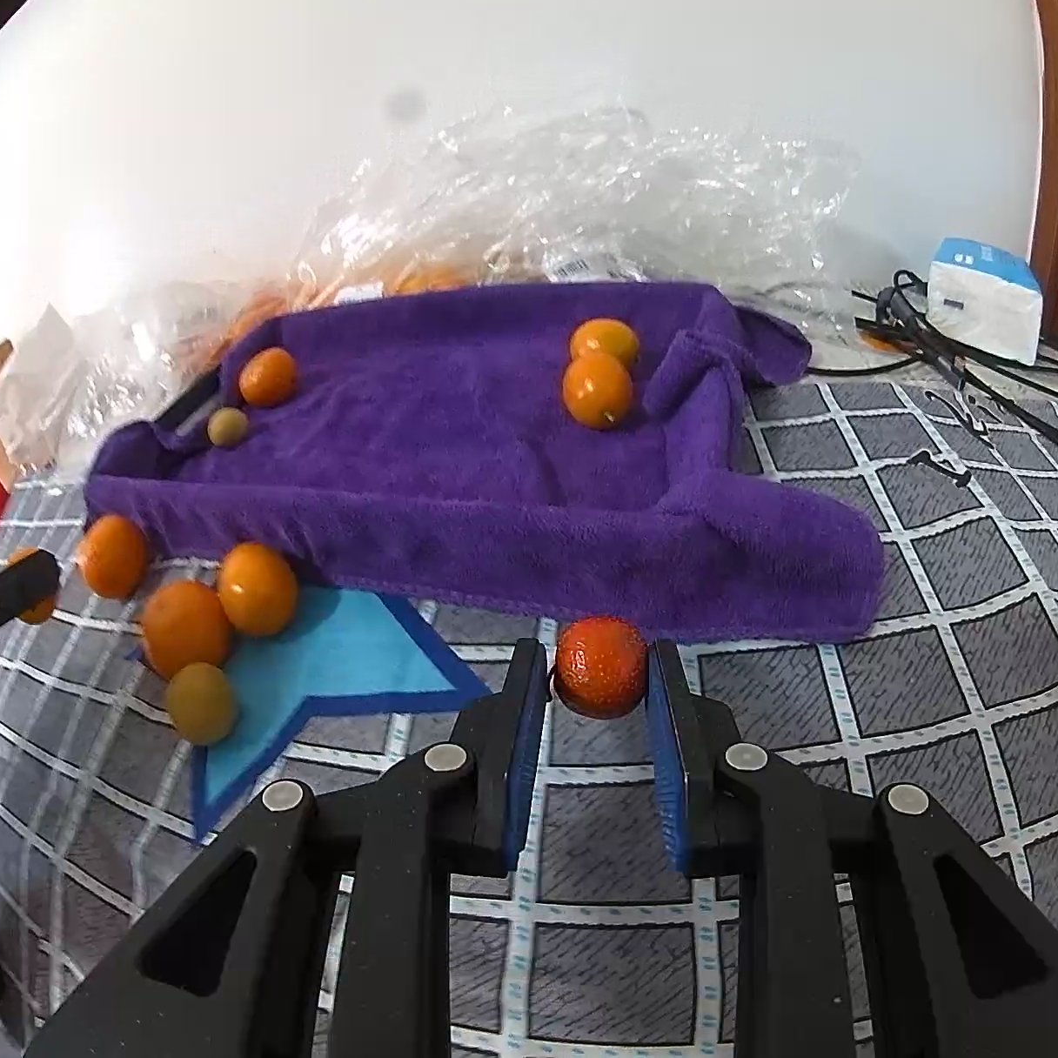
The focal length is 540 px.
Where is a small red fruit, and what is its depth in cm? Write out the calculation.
Pixel: (601, 655)
Edge pixels: (600, 617), (600, 718)
Span in the image = 718 - 617 = 101 px
Real span ~ 2.2 cm
Depth = focal length * real span / span in the image = 540 * 2.2 / 101 = 11.8 cm
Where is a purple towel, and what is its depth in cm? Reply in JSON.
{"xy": [427, 463], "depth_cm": 22.8}
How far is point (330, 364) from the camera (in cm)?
33.0
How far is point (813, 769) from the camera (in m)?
0.120
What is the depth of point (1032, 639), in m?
0.127
